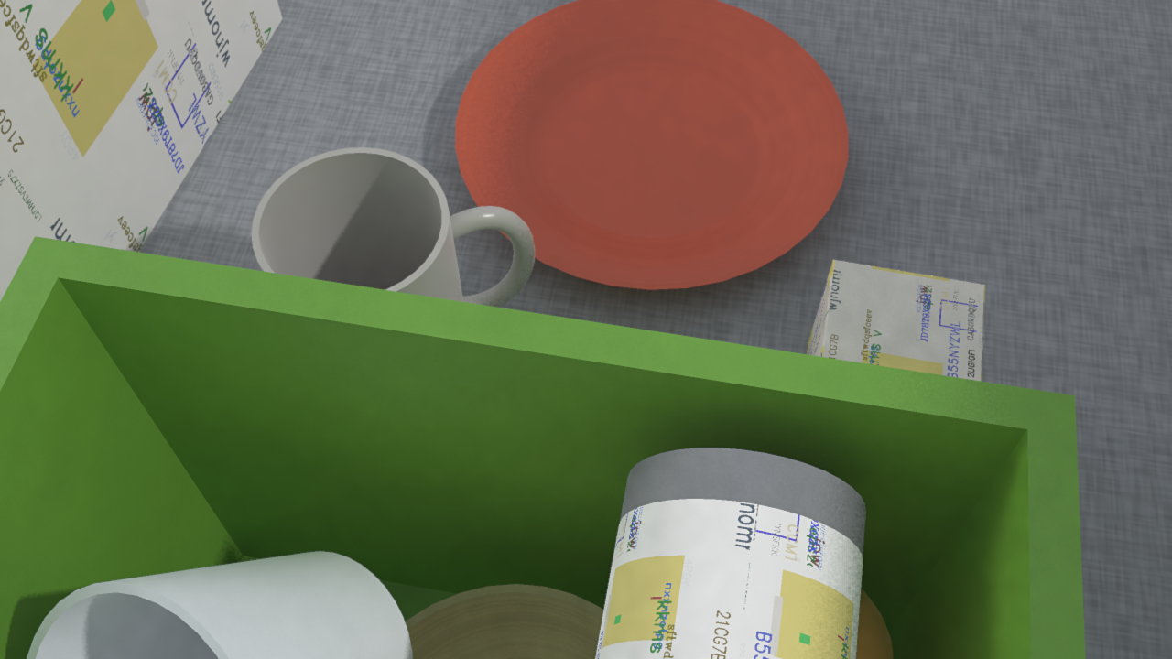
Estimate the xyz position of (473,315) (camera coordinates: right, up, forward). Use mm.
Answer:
(-32, 4, 336)

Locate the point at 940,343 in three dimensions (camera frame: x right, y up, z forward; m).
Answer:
(0.150, -0.006, 0.504)

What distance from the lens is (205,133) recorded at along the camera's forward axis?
0.65 metres

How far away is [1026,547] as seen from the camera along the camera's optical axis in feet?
0.99

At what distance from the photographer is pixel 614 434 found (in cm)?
36.3

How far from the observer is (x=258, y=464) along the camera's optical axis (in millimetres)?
435

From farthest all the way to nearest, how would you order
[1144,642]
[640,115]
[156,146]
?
[640,115]
[156,146]
[1144,642]

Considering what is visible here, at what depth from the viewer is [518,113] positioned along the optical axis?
0.66 metres

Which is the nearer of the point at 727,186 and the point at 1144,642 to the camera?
the point at 1144,642

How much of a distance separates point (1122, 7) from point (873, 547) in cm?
47.0

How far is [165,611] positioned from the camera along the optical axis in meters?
0.36

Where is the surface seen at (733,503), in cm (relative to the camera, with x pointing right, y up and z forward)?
(3.9, -4.6, 31.3)

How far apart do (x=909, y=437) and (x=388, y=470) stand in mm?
182

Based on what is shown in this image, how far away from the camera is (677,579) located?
307 mm

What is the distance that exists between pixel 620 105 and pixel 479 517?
0.31 metres

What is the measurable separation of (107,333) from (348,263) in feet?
0.69

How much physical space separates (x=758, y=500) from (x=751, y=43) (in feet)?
1.38

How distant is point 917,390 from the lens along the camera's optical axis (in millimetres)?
323

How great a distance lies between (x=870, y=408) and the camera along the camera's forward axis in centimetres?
32.3

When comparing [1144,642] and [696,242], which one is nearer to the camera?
[1144,642]

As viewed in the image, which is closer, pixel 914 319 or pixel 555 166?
pixel 914 319

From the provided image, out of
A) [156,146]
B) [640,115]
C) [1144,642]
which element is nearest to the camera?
[1144,642]

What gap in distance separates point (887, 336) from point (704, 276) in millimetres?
109
